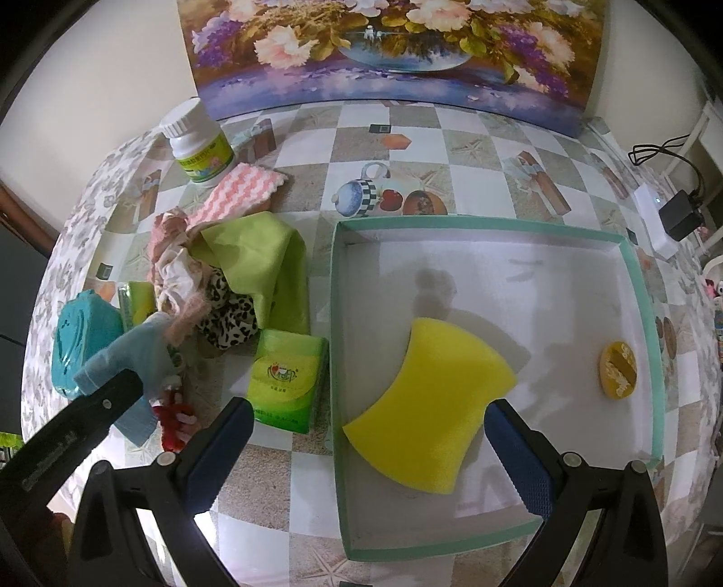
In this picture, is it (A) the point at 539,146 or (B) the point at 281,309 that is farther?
(A) the point at 539,146

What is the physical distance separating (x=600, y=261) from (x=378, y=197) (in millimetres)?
237

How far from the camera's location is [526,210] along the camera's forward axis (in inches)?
8.92

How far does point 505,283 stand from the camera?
202mm

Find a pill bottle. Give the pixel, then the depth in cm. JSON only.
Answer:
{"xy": [199, 145], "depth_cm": 20.0}

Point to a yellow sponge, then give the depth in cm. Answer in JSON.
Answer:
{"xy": [434, 402], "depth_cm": 15.1}

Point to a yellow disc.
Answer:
(618, 370)

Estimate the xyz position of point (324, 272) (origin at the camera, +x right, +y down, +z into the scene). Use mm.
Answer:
(-33, -36, 216)

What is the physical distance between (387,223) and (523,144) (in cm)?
24.5

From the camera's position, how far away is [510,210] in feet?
0.744

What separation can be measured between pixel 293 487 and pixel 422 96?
0.458 m

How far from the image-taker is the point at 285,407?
163 millimetres

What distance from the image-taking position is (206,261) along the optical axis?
17.7 cm

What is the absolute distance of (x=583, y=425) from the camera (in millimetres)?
164

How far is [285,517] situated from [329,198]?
0.270 meters

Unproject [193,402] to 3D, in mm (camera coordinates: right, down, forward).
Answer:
(-142, 69, 188)

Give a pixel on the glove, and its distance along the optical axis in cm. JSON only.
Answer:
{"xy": [131, 357], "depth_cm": 12.2}

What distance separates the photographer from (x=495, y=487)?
158mm

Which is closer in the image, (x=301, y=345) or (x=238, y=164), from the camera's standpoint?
(x=301, y=345)

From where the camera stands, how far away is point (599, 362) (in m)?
0.177

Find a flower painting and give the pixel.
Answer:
(393, 54)

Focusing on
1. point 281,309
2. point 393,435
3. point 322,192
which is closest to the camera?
point 393,435
